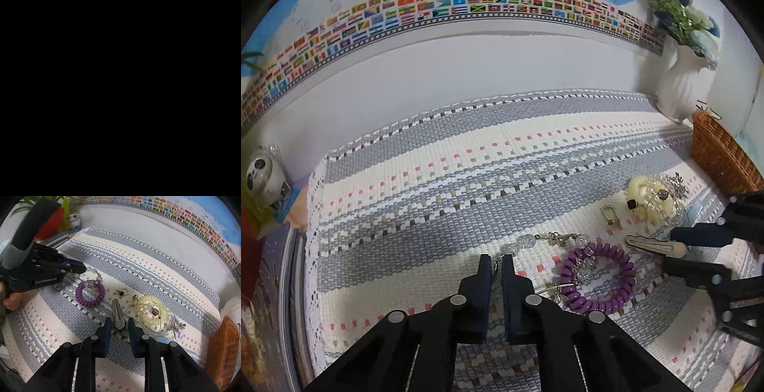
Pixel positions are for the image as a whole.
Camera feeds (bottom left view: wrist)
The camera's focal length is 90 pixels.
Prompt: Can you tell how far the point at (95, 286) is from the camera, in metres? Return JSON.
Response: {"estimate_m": 0.16}

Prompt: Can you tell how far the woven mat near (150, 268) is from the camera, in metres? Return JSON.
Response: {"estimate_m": 0.21}

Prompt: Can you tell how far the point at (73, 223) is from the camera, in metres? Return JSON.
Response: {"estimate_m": 0.28}

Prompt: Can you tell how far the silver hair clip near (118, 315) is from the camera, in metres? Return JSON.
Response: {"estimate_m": 0.13}

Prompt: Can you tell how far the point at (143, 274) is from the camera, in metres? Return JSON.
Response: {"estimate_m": 0.20}

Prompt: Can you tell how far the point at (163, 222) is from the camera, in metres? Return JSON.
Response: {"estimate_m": 0.18}

